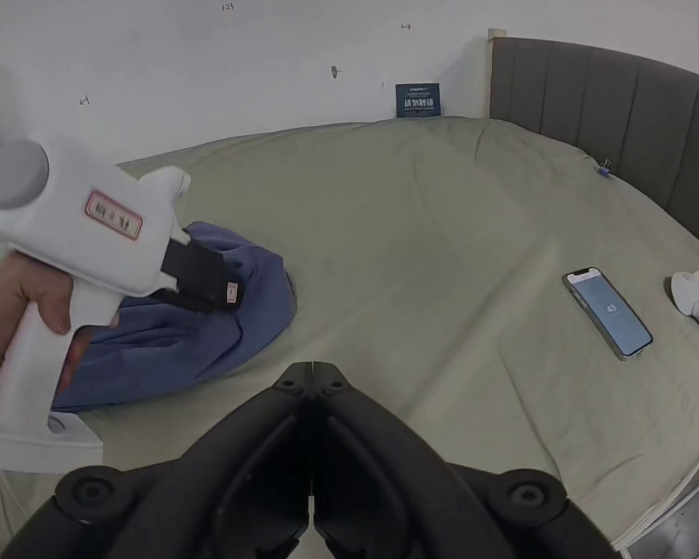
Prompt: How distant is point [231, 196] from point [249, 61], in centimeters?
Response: 63.4

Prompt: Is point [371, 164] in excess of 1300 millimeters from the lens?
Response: No

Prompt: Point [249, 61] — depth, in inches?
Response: 32.8

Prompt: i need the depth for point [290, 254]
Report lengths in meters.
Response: 0.422

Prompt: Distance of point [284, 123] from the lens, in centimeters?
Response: 99.9

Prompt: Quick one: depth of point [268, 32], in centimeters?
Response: 78.3

